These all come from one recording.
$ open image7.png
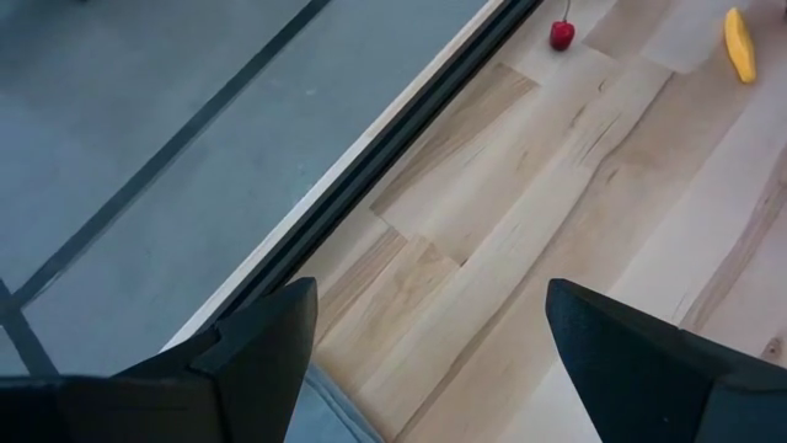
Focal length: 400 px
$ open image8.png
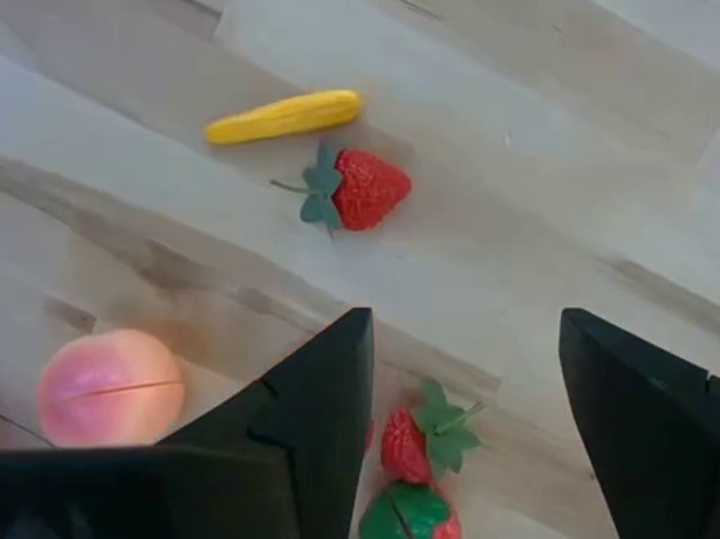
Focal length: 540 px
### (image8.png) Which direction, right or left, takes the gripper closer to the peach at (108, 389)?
Left.

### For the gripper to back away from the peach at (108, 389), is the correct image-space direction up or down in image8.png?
Up.

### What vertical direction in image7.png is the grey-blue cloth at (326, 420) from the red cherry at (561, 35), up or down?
Down.

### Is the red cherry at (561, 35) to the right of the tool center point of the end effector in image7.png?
Yep.

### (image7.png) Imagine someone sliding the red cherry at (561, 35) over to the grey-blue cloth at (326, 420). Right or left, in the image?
Left.

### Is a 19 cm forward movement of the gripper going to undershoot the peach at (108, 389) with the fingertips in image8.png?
Nope.

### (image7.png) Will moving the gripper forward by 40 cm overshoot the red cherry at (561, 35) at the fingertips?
Yep.

